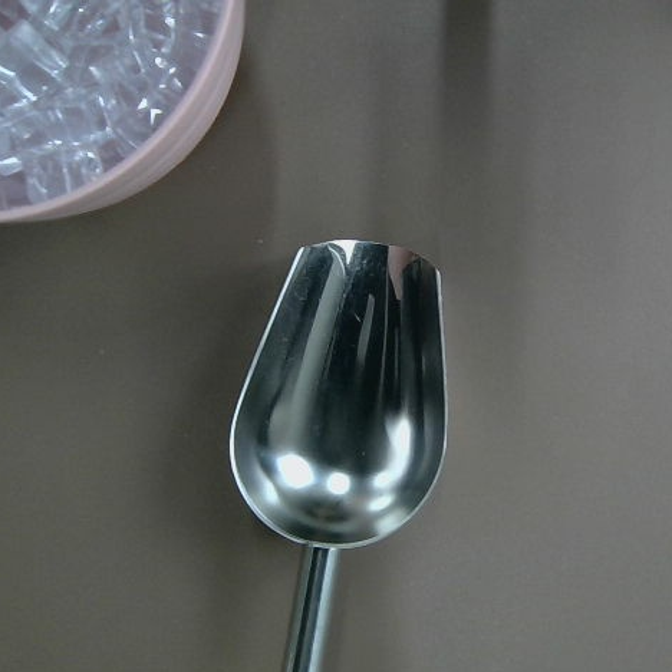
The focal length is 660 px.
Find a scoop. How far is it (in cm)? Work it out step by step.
Pixel: (339, 424)
Edges: (233, 464), (440, 464)
Size in pixels = 440 - 233 = 207 px
Actual size ≈ 9.4 cm
Depth = focal length · actual size / size in pixels = 660 · 9.4 / 207 = 30.0 cm
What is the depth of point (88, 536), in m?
0.343
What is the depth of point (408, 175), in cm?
34.5
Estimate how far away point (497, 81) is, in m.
0.346
